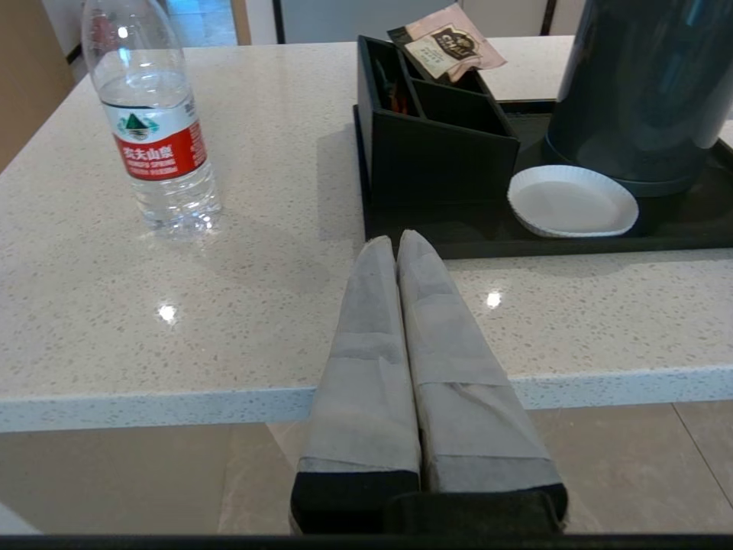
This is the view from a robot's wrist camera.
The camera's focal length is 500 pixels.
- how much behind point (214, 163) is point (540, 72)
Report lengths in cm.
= 15.9
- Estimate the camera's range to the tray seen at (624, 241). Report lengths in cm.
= 38.4
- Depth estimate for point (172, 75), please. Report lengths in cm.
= 32.5
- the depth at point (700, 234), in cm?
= 41.0
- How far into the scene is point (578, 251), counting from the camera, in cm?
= 39.0
